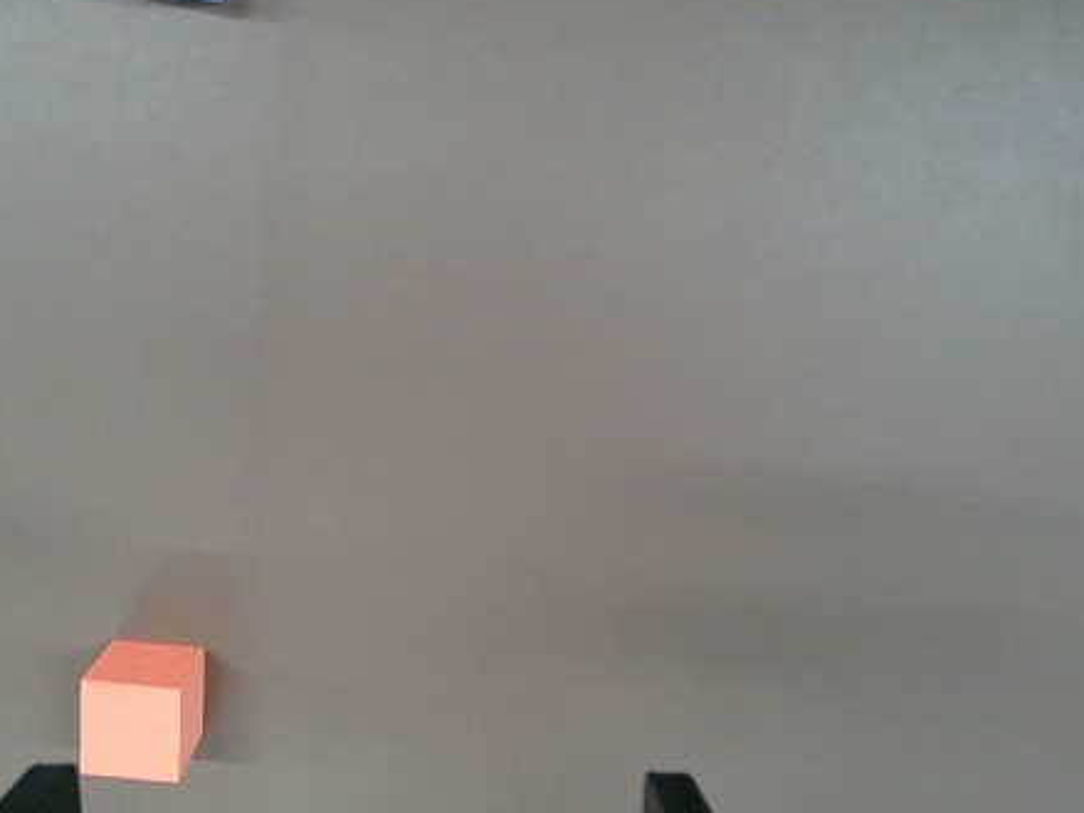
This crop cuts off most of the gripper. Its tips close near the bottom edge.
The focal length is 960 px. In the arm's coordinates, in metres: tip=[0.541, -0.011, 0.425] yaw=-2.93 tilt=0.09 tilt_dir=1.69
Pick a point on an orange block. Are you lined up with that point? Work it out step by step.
Orange block: pixel (144, 712)
Spot straight below the gripper: (414, 395)
Error right in the picture ≈ -0.161 m
Error up in the picture ≈ -0.179 m
Picture right, in the arm's axes = (cos(yaw), sin(yaw)) = (cos(-2.93), sin(-2.93)) = (-0.978, -0.210)
Picture up, in the arm's axes = (-sin(yaw), cos(yaw)) = (0.210, -0.978)
Move = error right × picture right + error up × picture up = -0.161 × (-0.978, -0.210) + (-0.179) × (0.210, -0.978) = (0.120, 0.209) m
New position = tip + move = (0.541, -0.011) + (0.120, 0.209) = (0.661, 0.198) m
Length of the move = √(0.120² + 0.209²) = 0.241 m
Lined up (within 0.02 m)? 0.241 ≥ 0.02, so no
